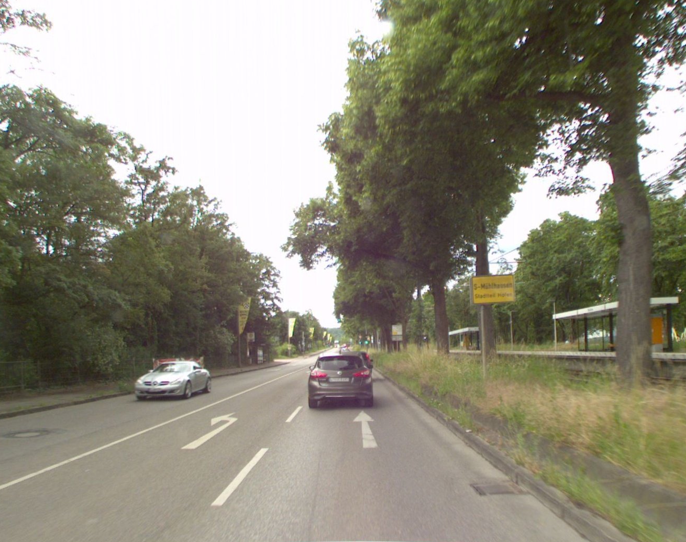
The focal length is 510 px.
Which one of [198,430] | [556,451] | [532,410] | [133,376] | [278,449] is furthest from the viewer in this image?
[133,376]

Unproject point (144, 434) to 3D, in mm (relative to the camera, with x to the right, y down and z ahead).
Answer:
(-3859, 3122, 9464)

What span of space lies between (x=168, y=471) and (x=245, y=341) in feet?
180

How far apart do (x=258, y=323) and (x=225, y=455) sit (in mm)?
56677

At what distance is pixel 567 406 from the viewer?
5.76m

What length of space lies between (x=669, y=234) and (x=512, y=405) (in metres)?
29.8

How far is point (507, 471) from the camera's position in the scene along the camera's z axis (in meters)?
5.84

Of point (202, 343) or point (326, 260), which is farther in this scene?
point (202, 343)

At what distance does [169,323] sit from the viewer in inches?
1294

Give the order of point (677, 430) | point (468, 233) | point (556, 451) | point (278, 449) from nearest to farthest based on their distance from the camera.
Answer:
point (677, 430)
point (556, 451)
point (278, 449)
point (468, 233)

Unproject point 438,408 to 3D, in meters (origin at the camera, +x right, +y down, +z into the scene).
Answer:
(2.18, 3.11, 11.29)

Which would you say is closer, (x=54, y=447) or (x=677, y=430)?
(x=677, y=430)

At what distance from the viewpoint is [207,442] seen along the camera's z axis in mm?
8436

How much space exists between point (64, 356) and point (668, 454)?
21159 mm

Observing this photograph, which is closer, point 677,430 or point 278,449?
point 677,430

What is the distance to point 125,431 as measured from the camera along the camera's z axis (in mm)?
9695

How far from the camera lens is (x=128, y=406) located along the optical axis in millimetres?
14854

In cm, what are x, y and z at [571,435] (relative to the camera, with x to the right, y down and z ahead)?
(250, 178, 537)

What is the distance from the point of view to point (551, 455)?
5653 millimetres

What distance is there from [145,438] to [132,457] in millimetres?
1789

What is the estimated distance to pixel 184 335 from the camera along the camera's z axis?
1408 inches

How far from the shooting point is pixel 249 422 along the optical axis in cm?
1080

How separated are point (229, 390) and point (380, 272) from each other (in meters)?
12.0
